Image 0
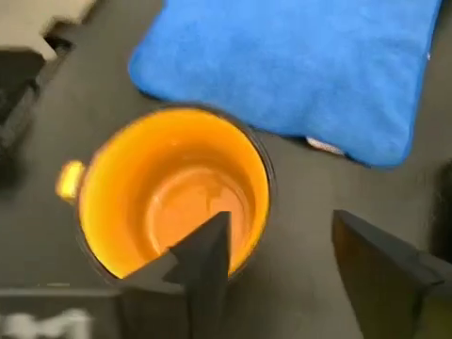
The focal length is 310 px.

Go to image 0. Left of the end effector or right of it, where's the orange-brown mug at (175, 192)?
left

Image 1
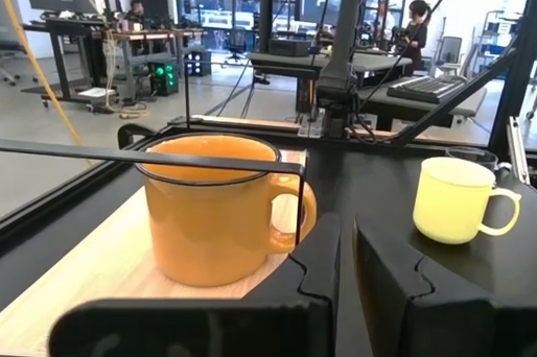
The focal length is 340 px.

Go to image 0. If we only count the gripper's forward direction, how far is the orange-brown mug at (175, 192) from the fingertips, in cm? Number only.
12.9

